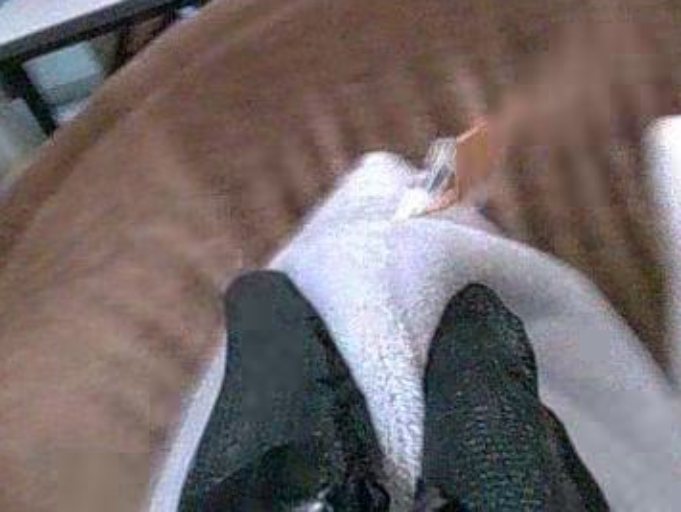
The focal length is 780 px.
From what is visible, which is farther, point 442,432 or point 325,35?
point 325,35

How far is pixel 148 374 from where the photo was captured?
51.8 cm

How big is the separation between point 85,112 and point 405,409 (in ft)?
1.812

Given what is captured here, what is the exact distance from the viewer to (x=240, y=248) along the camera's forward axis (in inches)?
21.39

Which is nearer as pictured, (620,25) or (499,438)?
(499,438)

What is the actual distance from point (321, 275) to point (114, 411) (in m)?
0.456

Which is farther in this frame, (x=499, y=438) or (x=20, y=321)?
(x=20, y=321)

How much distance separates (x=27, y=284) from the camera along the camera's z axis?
1.655 ft

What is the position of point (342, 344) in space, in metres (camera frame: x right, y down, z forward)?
(0.000, 0.008, 0.075)

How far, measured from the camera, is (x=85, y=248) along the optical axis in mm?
518

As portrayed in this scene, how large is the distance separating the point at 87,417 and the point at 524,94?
349 millimetres

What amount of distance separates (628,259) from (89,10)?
0.562 meters

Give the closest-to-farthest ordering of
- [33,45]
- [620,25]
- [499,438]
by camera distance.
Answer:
1. [499,438]
2. [620,25]
3. [33,45]

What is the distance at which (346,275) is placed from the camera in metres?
0.081

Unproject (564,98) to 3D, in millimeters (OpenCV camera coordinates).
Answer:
(143, -101, 504)

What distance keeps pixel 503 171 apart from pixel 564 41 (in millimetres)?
91

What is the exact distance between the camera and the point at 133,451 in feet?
1.664

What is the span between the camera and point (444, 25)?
1.701 feet

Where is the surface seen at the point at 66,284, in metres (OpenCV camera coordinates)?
(-0.181, 0.019, 0.508)

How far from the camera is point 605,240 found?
51.7cm

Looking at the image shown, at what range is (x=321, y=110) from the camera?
1.761 ft

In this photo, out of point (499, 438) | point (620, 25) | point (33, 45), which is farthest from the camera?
point (33, 45)
